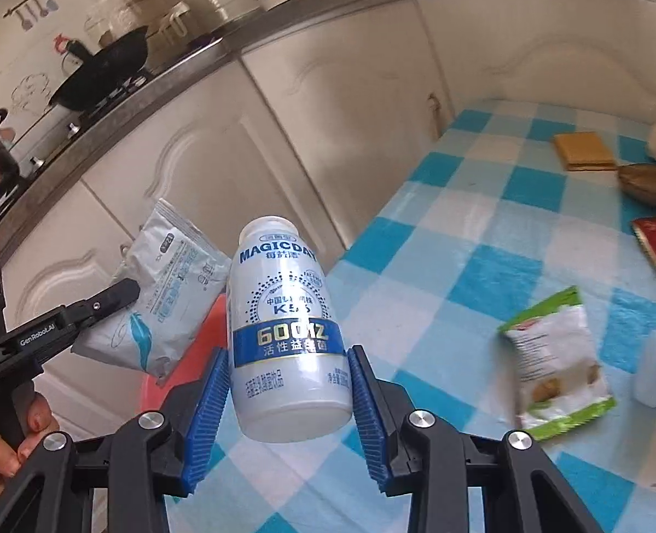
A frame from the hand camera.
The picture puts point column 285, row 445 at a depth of 18.5 centimeters.
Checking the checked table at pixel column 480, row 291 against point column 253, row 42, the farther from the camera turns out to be point column 253, row 42.
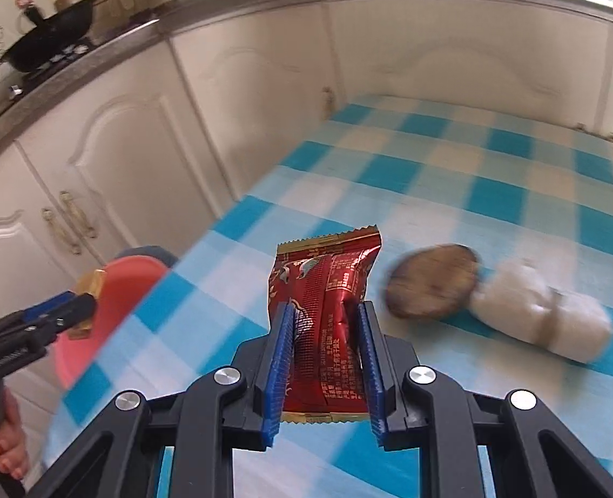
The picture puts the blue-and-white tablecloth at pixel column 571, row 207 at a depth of 23.7 centimeters.
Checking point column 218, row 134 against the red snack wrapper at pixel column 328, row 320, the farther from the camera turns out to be point column 218, row 134.
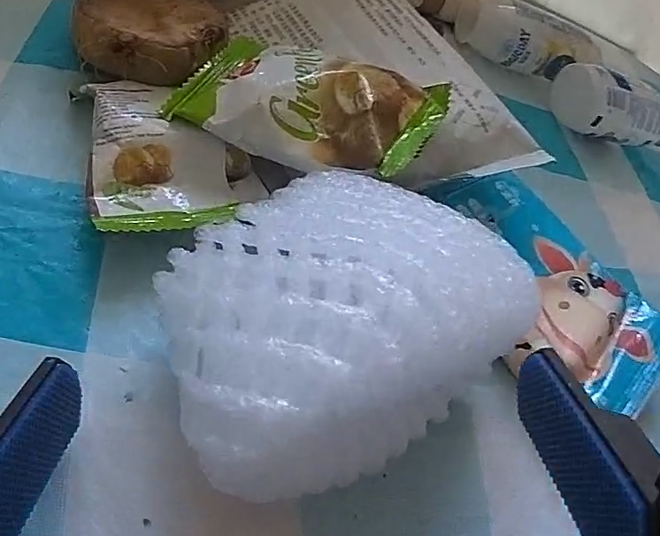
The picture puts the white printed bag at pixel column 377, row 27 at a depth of 20.6 centimeters.
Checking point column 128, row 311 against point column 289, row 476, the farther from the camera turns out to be point column 128, row 311.
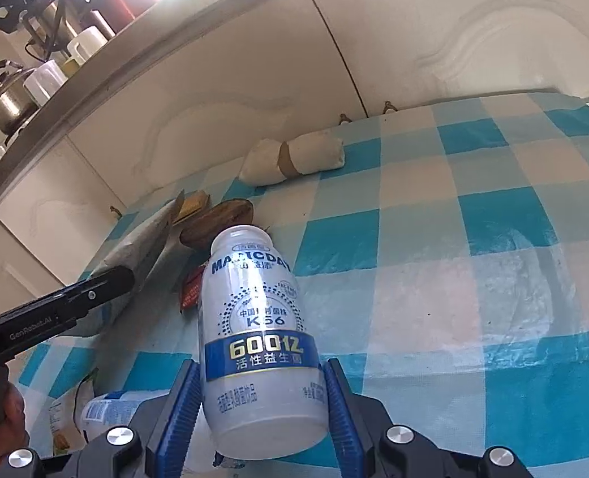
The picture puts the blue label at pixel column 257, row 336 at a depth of 10.1 centimeters.
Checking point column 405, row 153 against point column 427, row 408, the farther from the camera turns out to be point column 405, row 153.
